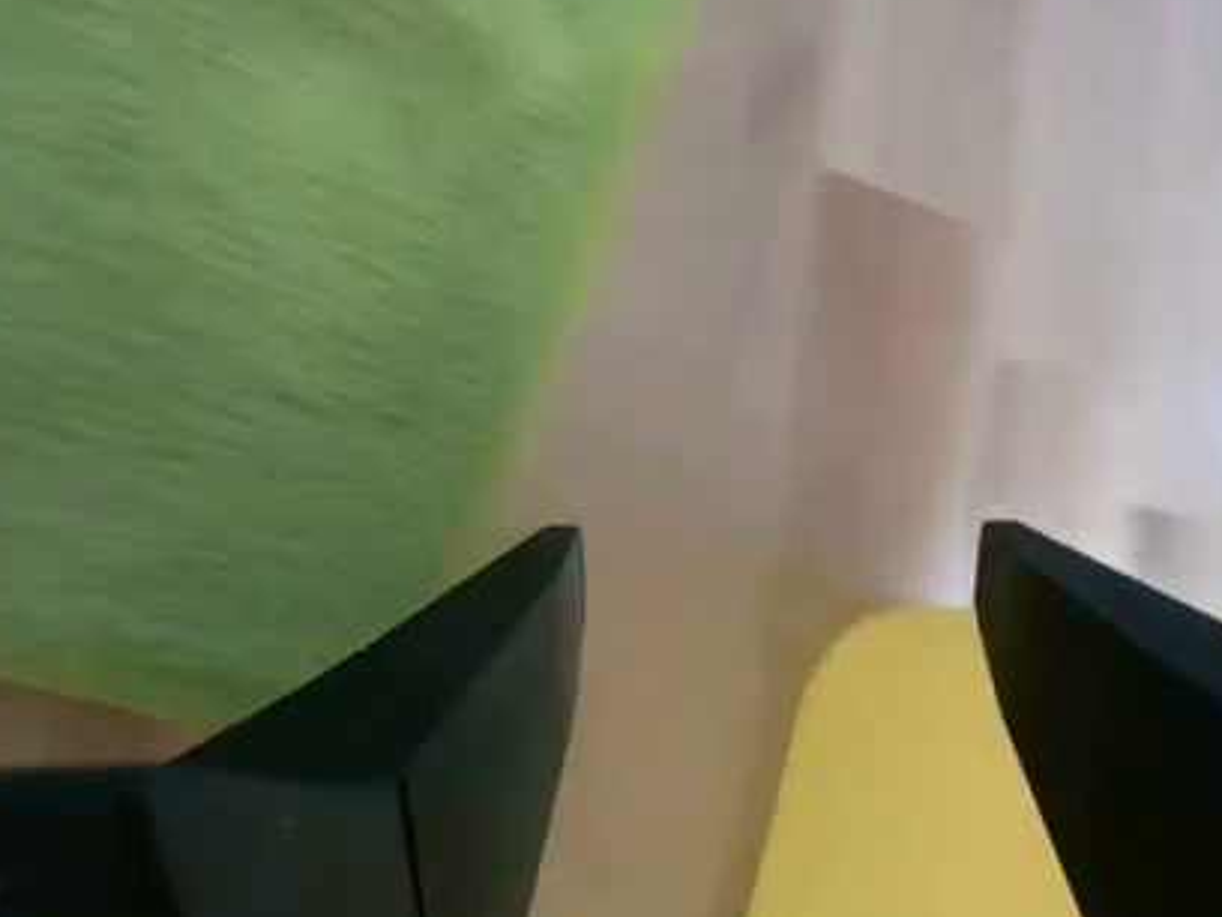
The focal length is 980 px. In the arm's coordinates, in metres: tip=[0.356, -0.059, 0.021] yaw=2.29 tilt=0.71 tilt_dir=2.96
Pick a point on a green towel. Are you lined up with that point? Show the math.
Green towel: at (187, 112)
Spot straight below the gripper: (630, 542)
Offset right in the image ≈ -0.058 m
Offset up in the image ≈ 0.049 m
Image right, in the arm's axes = (cos(yaw), sin(yaw)) = (cos(2.29), sin(2.29)) = (-0.659, 0.752)
Image up, in the arm's axes = (-sin(yaw), cos(yaw)) = (-0.752, -0.659)
Move = offset right · image right + offset up · image up = -0.058 · (-0.659, 0.752) + 0.049 · (-0.752, -0.659) = (0.001, -0.076) m
Target = tip + move = (0.356, -0.059) + (0.001, -0.076) = (0.357, -0.135) m
Length of the move = √(0.001² + (-0.076)²) = 0.076 m
Lined up (within 0.02 m)? 0.076 ≥ 0.02, so no
